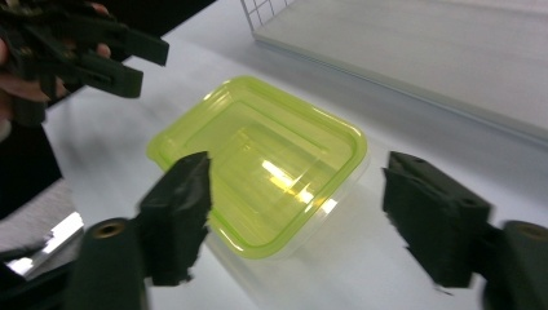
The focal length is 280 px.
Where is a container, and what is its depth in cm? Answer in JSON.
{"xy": [288, 151], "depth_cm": 25.3}
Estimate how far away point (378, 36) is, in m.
0.295
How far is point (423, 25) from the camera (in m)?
0.286
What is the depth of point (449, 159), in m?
0.207
